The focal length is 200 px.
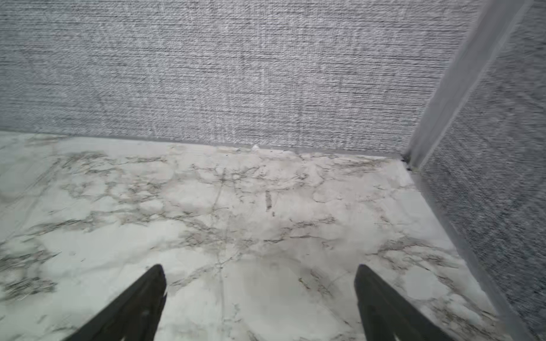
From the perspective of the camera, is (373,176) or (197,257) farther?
(373,176)

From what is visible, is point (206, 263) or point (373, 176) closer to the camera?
point (206, 263)

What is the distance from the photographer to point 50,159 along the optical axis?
16.48 inches

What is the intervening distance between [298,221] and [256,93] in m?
0.279

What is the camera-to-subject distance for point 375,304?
0.272ft

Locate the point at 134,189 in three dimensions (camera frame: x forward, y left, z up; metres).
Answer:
(0.370, 0.269, -0.034)

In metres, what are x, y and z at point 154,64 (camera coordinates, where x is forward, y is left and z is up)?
(0.415, 0.262, 0.220)

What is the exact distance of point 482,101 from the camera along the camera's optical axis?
361mm

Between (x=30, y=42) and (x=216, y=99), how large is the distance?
1.361 feet

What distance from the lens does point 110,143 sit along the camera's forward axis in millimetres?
470

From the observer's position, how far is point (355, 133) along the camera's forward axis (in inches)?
19.17

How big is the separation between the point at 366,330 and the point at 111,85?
2.013 ft

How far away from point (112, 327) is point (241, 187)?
12.79 inches

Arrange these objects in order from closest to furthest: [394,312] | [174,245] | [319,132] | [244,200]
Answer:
[394,312]
[174,245]
[244,200]
[319,132]

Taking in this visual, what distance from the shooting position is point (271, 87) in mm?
435

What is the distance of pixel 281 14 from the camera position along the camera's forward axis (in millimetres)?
352

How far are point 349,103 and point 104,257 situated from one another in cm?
51.7

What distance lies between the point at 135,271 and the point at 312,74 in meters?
0.445

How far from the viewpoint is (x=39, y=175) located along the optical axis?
38.3 cm

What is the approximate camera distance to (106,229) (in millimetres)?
308

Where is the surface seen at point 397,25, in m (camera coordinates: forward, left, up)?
(0.354, -0.218, 0.239)

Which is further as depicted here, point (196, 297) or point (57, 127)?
point (57, 127)

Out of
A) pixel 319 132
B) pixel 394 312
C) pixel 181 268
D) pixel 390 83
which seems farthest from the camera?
pixel 319 132
